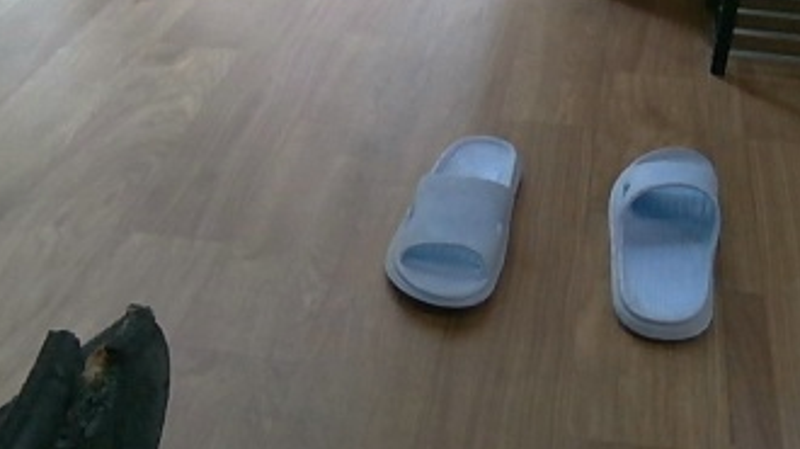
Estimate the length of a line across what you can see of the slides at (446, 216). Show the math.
Physical size ≈ 8.7 cm
Opposite edges: (410, 208), (507, 232)
Size in the image = √((507 - 410)² + (232 - 208)²) = 100 px
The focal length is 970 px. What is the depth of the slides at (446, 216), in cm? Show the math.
Distance = focal length · physical size / size in the image = 970 · 8.7 / 100 = 84.4 cm
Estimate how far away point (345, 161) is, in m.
0.976
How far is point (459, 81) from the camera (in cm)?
111.3
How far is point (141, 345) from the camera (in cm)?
9.2
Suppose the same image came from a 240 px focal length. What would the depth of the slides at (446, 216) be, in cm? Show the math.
Distance = focal length · physical size / size in the image = 240 · 8.7 / 100 = 20.9 cm
